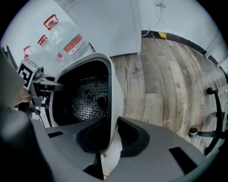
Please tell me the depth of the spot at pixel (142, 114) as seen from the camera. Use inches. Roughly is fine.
10 in
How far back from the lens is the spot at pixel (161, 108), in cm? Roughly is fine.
22 cm
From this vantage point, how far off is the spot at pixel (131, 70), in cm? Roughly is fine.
31 cm
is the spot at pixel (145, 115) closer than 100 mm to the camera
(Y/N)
N
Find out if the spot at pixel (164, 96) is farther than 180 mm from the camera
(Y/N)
Y
